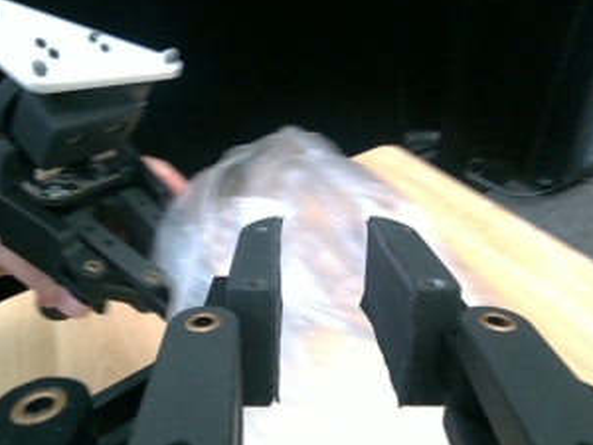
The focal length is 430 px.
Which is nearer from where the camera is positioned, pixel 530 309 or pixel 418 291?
pixel 418 291

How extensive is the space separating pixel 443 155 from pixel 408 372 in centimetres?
162.1

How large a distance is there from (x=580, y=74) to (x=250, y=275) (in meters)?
1.44

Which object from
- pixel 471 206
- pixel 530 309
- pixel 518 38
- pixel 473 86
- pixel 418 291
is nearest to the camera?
pixel 418 291

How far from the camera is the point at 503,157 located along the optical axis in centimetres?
149.3

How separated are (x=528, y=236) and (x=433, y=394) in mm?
458

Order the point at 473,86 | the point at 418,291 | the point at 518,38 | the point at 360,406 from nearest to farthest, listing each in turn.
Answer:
the point at 418,291, the point at 360,406, the point at 518,38, the point at 473,86

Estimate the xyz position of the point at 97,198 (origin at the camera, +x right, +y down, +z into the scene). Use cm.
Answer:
(-9.4, -1.1, 20.1)

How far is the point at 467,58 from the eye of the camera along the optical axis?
54.15 inches

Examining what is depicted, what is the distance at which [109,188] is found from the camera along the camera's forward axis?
204 millimetres

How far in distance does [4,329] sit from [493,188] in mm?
1515

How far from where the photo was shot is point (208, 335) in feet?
0.21

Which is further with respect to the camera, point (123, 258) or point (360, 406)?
point (360, 406)

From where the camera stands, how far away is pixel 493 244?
0.47 meters

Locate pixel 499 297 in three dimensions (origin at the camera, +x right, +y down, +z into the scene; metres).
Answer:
(0.195, 0.073, 0.415)

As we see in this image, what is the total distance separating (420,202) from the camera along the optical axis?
1.799ft

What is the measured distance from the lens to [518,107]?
135.9cm

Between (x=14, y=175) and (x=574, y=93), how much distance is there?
1438 millimetres

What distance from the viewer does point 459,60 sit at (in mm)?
1373

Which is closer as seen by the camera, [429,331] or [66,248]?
[429,331]

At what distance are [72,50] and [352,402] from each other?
31.5cm

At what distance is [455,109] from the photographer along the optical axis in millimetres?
1472

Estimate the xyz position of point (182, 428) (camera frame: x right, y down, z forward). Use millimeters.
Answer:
(-13, 23, 48)
